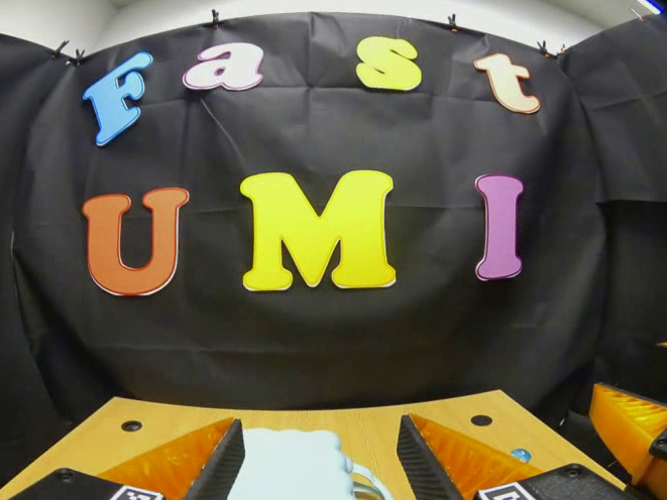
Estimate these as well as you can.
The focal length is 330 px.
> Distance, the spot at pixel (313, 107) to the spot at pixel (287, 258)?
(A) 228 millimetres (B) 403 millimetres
(B) 403 millimetres
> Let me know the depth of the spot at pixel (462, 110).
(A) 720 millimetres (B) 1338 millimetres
(A) 720 millimetres
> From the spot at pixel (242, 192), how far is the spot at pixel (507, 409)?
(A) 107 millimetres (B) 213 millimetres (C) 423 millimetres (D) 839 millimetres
(D) 839 millimetres
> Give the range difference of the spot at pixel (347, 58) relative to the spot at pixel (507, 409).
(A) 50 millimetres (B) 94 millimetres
(B) 94 millimetres
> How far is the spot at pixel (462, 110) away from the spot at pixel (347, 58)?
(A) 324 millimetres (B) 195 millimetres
(A) 324 millimetres
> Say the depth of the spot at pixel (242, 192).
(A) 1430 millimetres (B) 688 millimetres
(B) 688 millimetres
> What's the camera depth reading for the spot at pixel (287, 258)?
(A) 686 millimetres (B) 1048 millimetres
(A) 686 millimetres
